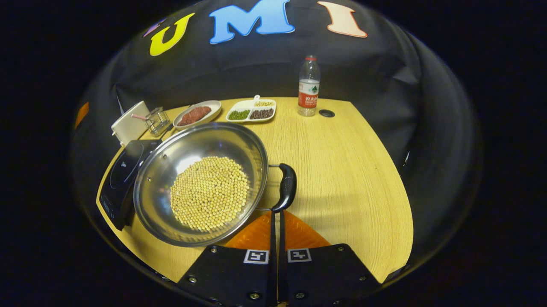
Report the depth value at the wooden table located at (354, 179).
0.229 m

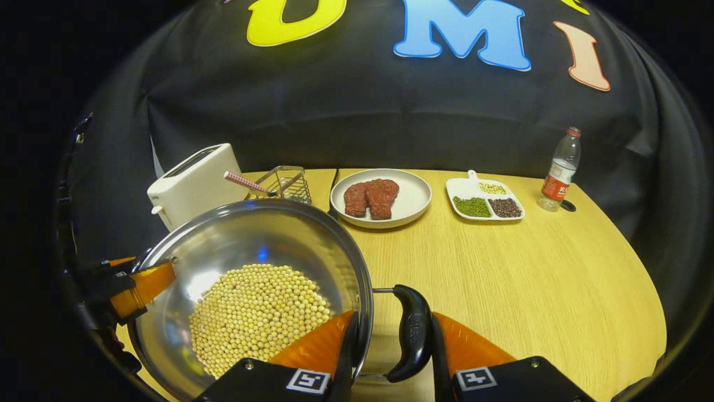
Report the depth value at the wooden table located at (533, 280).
0.244 m

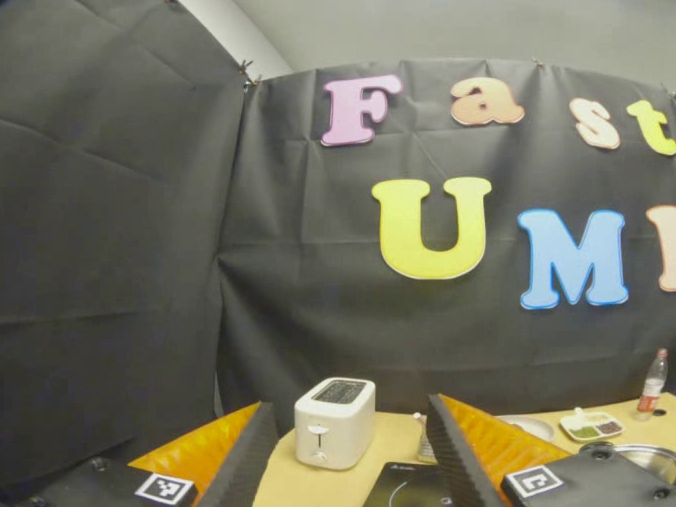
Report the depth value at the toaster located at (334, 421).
0.523 m

